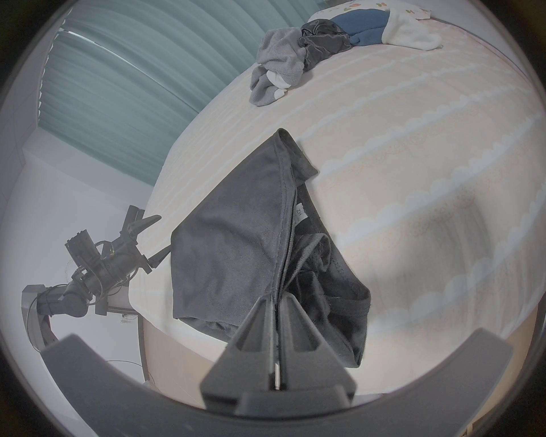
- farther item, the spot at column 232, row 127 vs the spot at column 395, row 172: the spot at column 232, row 127
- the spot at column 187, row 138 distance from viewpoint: 0.760 m
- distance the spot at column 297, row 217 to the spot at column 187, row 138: 0.960 m
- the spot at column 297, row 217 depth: 0.143 m
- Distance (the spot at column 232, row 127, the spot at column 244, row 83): 0.406 m
